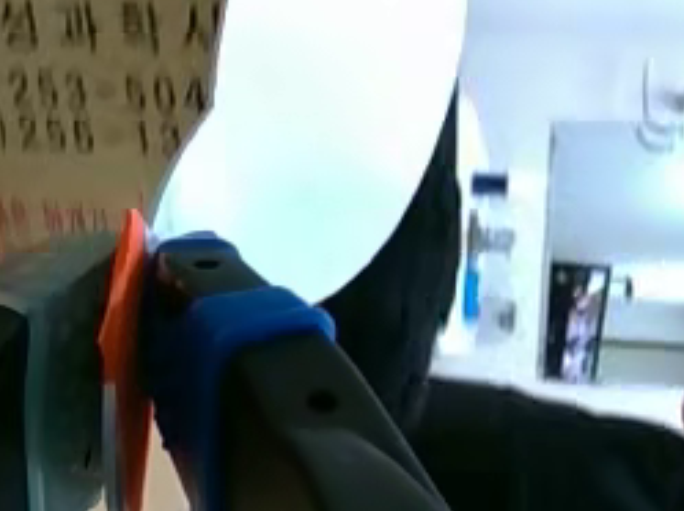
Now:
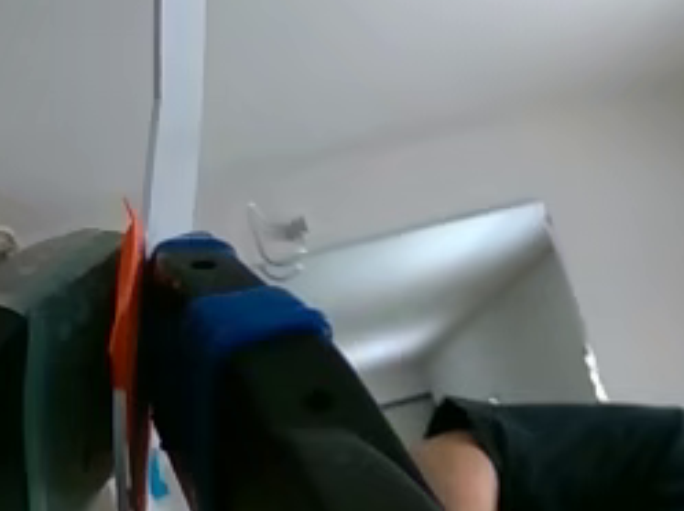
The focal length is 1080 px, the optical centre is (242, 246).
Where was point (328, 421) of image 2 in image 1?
on the gripper
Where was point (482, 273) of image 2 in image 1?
out of view
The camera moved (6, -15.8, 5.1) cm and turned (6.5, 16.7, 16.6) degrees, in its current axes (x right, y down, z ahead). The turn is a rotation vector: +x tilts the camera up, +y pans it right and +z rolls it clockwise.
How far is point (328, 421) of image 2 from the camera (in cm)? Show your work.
Match in image 1: it moves with the camera, so can't triangulate
Depth by eye ~ 8.8 cm
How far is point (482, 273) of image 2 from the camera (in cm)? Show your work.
Match in image 1: out of view, so can't triangulate
Depth by eye ~ 283.9 cm
